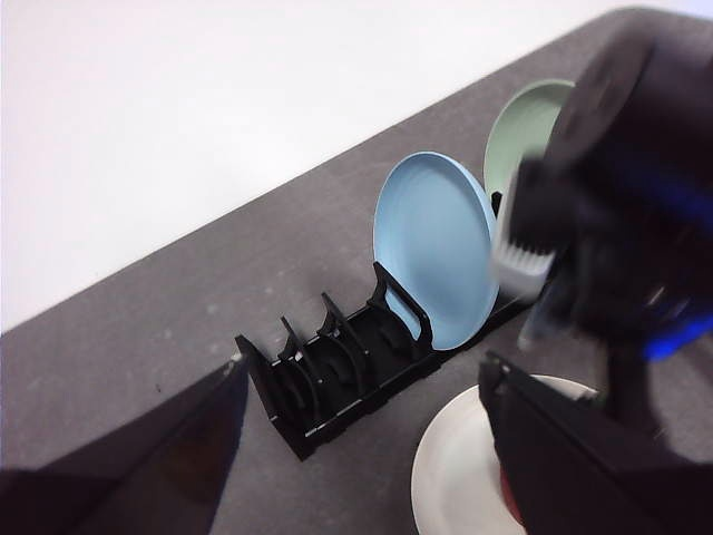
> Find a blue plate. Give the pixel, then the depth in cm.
437,249, 54 cm
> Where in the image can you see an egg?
Not visible
